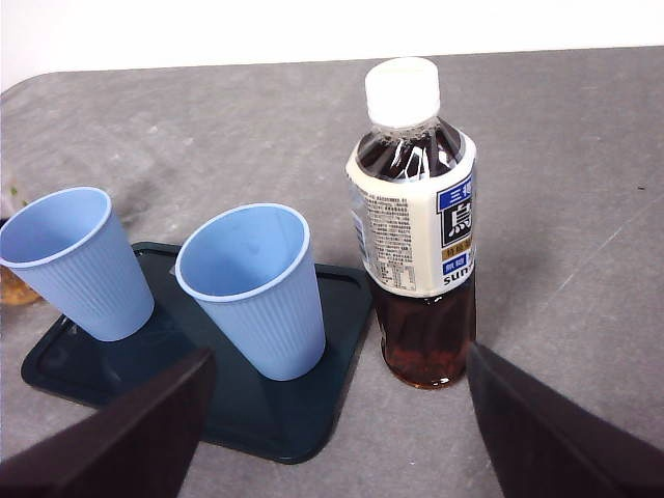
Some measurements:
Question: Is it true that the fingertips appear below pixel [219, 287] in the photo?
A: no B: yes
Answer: B

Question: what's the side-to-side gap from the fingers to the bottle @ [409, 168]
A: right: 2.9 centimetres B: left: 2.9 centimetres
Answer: A

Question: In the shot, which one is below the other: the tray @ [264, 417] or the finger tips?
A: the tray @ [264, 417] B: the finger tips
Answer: A

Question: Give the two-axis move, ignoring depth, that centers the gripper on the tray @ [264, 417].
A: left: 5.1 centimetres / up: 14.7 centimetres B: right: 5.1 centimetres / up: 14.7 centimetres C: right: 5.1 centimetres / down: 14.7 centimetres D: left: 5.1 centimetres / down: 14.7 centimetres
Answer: D

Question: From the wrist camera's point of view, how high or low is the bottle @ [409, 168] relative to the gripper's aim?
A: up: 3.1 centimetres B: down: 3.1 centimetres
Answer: A

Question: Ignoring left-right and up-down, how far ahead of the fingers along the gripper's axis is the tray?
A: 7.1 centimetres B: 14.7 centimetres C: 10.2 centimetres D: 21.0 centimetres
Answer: B

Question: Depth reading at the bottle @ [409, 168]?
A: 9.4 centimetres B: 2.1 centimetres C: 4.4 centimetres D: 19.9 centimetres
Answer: D

